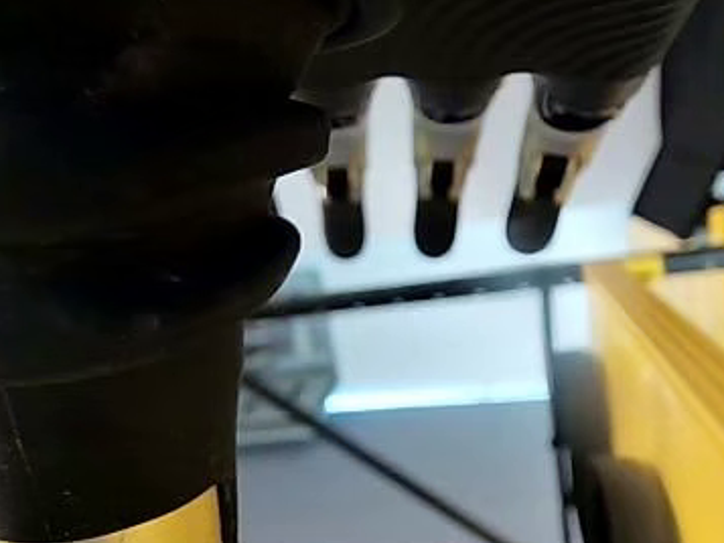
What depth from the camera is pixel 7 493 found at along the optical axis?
6.1cm

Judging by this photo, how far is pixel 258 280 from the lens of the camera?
64 mm

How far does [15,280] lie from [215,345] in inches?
0.77

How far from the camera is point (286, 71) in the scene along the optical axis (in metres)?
0.063

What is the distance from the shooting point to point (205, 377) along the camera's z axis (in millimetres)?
64

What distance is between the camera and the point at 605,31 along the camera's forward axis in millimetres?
94

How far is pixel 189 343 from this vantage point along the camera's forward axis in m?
0.059

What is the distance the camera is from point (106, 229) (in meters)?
0.051

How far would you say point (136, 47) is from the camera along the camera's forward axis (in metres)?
0.050

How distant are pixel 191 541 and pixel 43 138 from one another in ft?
0.160

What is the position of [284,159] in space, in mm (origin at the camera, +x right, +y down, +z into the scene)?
(-8, -11, 64)

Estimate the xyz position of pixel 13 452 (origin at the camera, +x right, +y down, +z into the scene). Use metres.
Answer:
(-0.034, 0.018, 0.058)

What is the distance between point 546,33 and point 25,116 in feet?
0.239

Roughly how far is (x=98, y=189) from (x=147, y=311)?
1.2 cm

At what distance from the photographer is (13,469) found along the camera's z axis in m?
0.059

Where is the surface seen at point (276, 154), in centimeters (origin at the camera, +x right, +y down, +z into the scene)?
(-0.8, -1.1, 6.2)

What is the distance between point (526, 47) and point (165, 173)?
65mm
